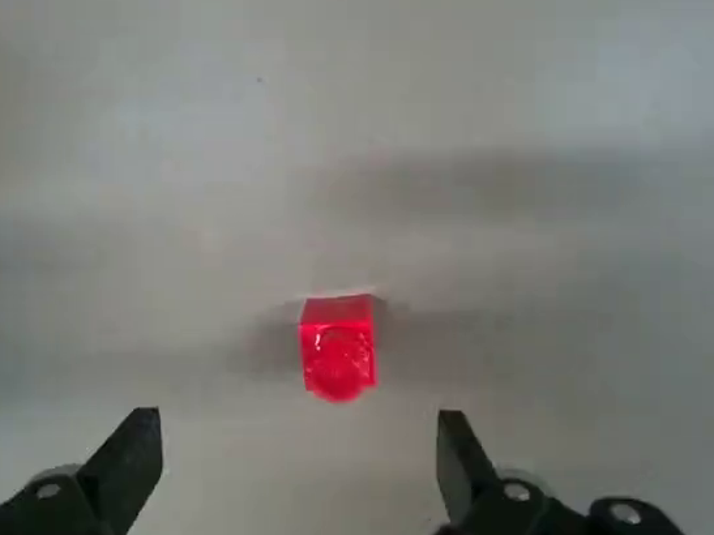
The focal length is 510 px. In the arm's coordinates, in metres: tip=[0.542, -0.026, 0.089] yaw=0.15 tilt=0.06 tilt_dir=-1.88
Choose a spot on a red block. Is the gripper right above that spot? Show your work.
Red block: pixel (337, 347)
Spot straight below the gripper: (314, 352)
Gap right in the image ~ 0.009 m
Gap up in the image ~ 0.002 m
Image right, in the arm's axes = (cos(yaw), sin(yaw)) = (cos(0.15), sin(0.15)) = (0.989, 0.149)
Image up, in the arm's axes = (-sin(yaw), cos(yaw)) = (-0.149, 0.989)
Move = gap right * image right + gap up * image up = 0.009 * (0.989, 0.149) + 0.002 * (-0.149, 0.989) = (0.009, 0.003) m
New position = tip + move = (0.542, -0.026) + (0.009, 0.003) = (0.551, -0.023) m
Distance to move = sqrt(0.009**2 + 0.003**2) = 0.009 m
Lined up (within 0.02 m)? 0.009 < 0.02, so yes
